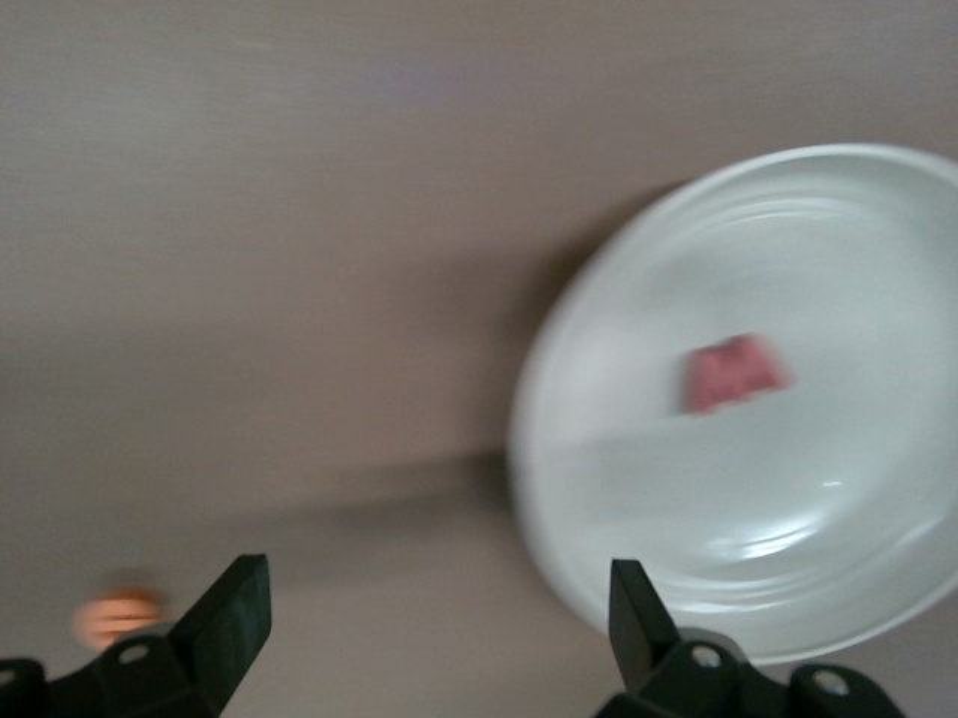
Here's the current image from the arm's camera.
State the lateral offset of the plate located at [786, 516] with respect to the gripper tips.
A. 13.8 centimetres to the left B. 13.8 centimetres to the right
=> B. 13.8 centimetres to the right
Tell me how much farther the gripper must advance to line up with the plate.
A. 7.3 centimetres B. 14.7 centimetres
=> A. 7.3 centimetres
